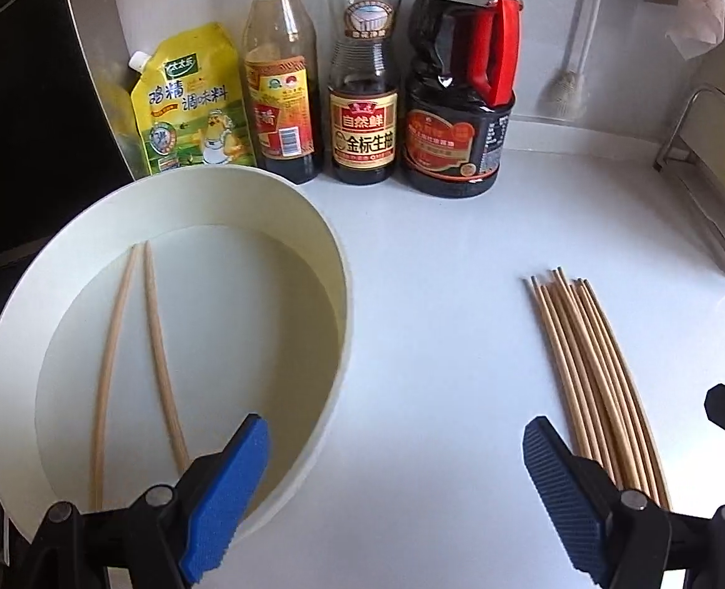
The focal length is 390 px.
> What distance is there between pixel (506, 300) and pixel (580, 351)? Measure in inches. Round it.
My estimate is 3 inches.
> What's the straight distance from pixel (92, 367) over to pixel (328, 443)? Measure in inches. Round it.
Straight line: 7 inches.
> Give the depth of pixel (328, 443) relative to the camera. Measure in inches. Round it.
Approximately 9 inches.
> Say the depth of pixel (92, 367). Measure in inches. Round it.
It's about 9 inches away.
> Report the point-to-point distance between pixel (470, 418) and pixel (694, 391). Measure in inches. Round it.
About 8 inches apart.
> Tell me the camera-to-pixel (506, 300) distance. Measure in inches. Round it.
It's about 11 inches away.
